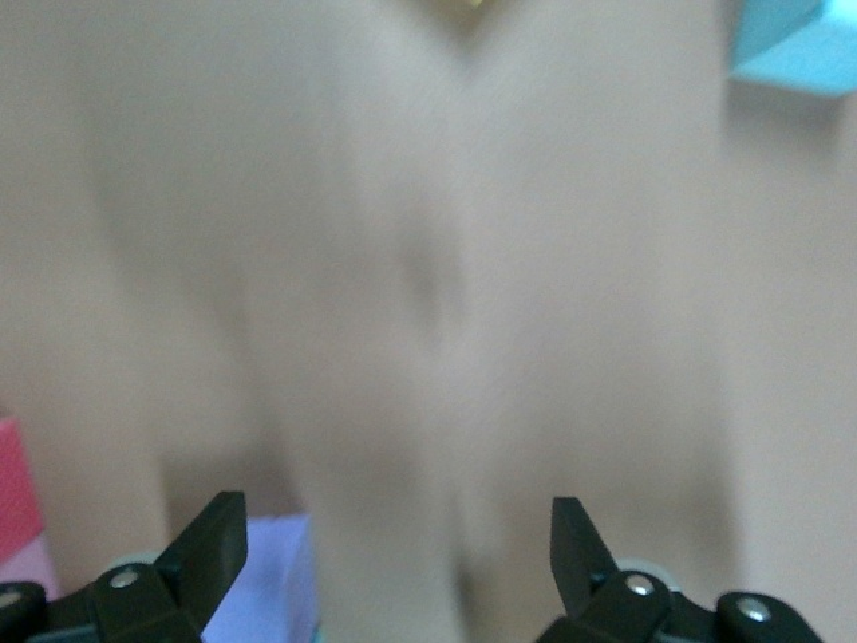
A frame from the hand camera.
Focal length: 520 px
<question>Mirror the photo across its vertical centre line. From the light blue block at column 793, row 43, which way is the purple block at column 269, row 606 now, right or left?</question>
<answer>right</answer>
<question>Project the centers of the purple block at column 269, row 606 and the light blue block at column 793, row 43 onto the image's horizontal axis. Which end of the resulting interval, right or left, comes from the purple block at column 269, row 606?</question>
<answer>left</answer>
<question>Using top-left origin pixel coordinates, which of the purple block at column 269, row 606 or the light blue block at column 793, row 43 has the maximum vertical coordinate?</question>
<answer>the purple block</answer>
<question>Which of the purple block at column 269, row 606 or the light blue block at column 793, row 43 sits with a smaller gap to the image's upper border?</question>
<answer>the light blue block</answer>
